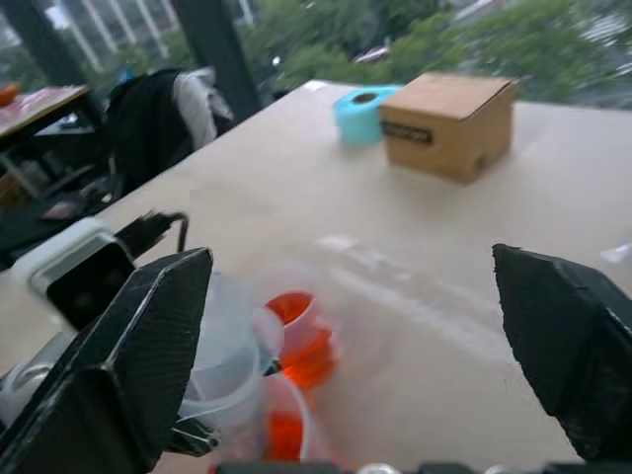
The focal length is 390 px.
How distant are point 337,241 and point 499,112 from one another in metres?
0.229

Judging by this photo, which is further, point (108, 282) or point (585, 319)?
point (108, 282)

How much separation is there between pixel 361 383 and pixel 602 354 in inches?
10.66

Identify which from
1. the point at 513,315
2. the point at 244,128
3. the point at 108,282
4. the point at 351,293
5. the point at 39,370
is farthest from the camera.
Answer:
the point at 244,128

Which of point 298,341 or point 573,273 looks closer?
point 573,273

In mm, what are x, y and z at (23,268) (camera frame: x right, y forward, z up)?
(-134, 177, -13)

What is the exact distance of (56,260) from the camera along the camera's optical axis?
18.0cm

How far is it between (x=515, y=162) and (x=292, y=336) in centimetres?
34.0

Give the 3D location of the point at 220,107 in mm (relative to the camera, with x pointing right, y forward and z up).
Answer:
(-257, 1081, 371)

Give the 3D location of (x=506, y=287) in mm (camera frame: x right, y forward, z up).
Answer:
(47, 94, -12)

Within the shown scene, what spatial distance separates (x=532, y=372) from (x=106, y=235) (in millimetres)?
187

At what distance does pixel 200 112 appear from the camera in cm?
101.6

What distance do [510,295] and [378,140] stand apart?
514 mm

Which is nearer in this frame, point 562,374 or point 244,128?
point 562,374

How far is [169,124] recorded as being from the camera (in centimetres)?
104.6

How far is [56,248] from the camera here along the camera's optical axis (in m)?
0.185

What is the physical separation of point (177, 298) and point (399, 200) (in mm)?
415

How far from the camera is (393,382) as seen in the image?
1.012 feet

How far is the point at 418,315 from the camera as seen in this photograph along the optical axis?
13.54 inches

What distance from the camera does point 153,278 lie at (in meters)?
0.076

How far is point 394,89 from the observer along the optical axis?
0.577 meters

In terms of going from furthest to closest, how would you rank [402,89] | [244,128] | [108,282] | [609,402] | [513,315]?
[244,128] > [402,89] > [108,282] > [513,315] > [609,402]

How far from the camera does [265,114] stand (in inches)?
32.00
